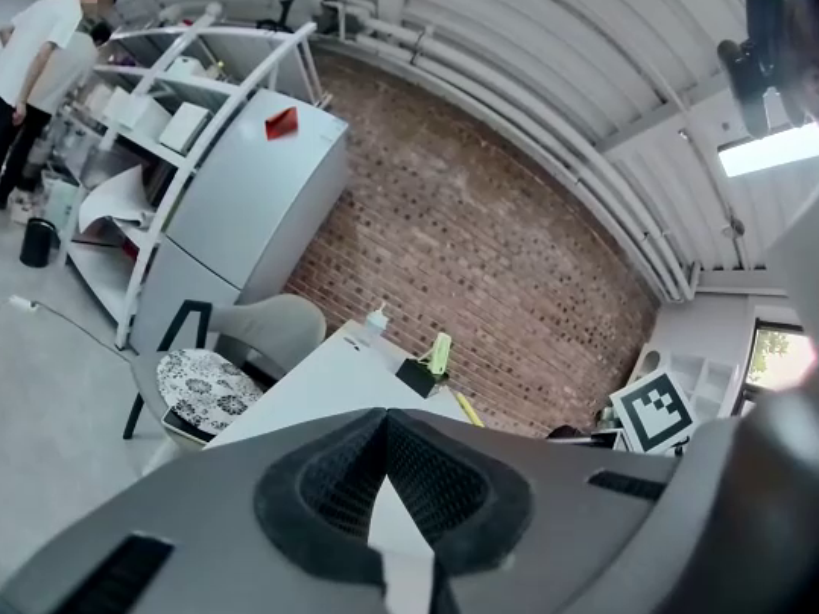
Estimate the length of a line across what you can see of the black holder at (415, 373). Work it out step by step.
Physical size ≈ 13.4 cm
Edges: (405, 363), (435, 385)
Apparent size = √((435 − 405)² + (385 − 363)²) = 37 px
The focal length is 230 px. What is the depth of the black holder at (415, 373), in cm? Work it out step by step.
Distance = focal length × physical size / apparent size = 230 × 13.4 / 37 = 83.3 cm
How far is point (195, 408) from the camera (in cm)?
46.9
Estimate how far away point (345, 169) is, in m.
1.189
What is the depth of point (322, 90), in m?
1.400
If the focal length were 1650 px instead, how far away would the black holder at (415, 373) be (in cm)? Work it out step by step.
Distance = focal length × physical size / apparent size = 1650 × 13.4 / 37 = 597.6 cm
